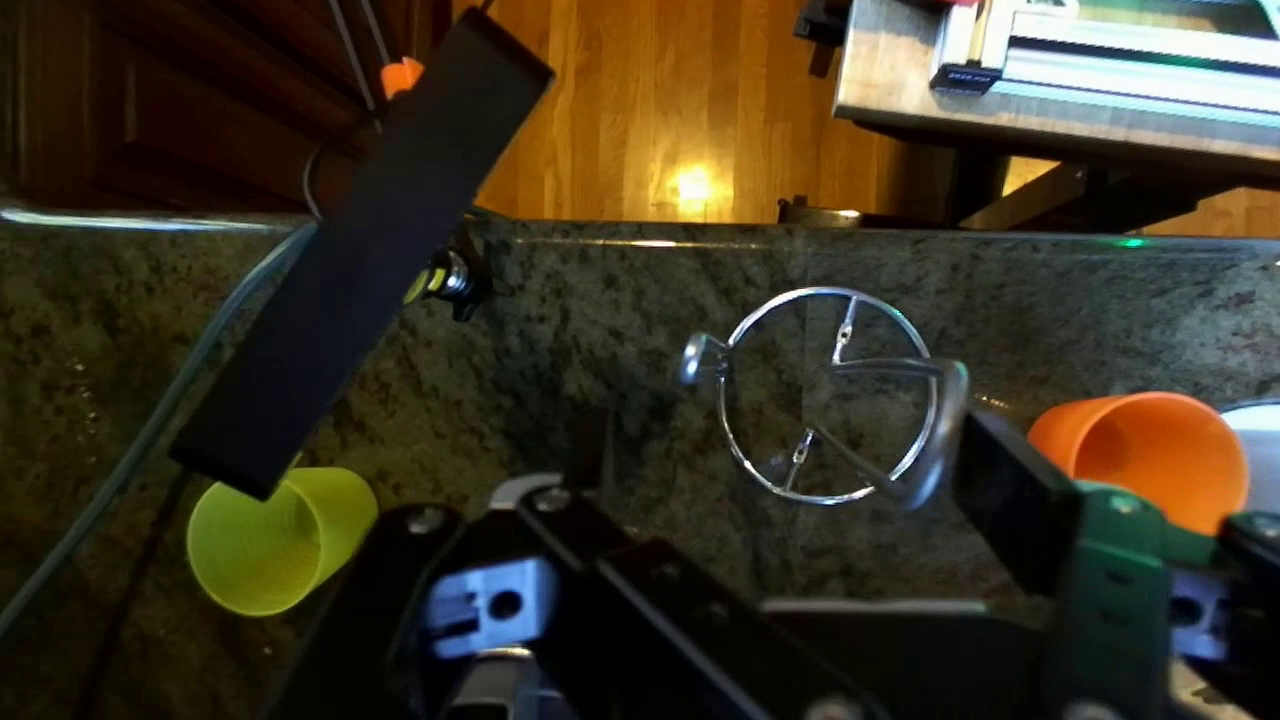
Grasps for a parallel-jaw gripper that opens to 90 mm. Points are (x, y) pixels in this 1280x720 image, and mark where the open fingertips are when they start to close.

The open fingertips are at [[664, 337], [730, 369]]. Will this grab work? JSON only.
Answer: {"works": true}

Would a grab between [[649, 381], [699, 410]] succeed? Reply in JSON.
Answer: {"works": false, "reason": "misses"}

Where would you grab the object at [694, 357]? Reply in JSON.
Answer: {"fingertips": [[669, 344], [720, 371]]}

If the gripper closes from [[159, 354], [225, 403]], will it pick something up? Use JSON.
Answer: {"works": true}

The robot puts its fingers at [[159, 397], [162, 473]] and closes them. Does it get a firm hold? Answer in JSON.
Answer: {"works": false, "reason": "finger_hits_object"}

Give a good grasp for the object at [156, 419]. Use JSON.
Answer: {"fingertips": [[132, 413], [190, 458]]}

